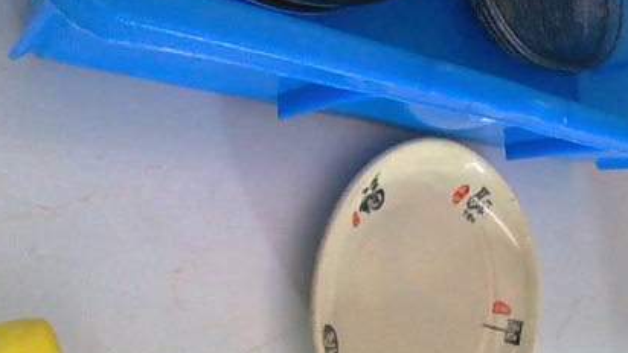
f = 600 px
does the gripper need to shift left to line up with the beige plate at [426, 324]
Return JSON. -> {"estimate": false}
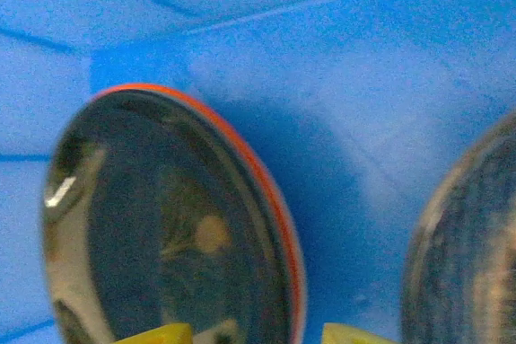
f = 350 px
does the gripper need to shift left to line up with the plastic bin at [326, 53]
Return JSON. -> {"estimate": false}
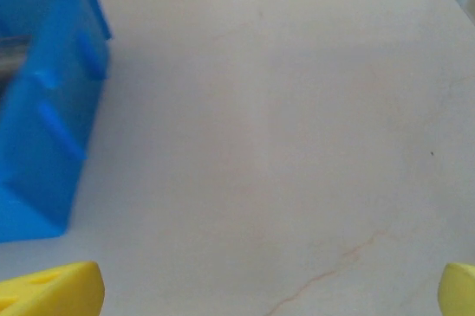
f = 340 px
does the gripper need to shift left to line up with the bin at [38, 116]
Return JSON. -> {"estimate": true}
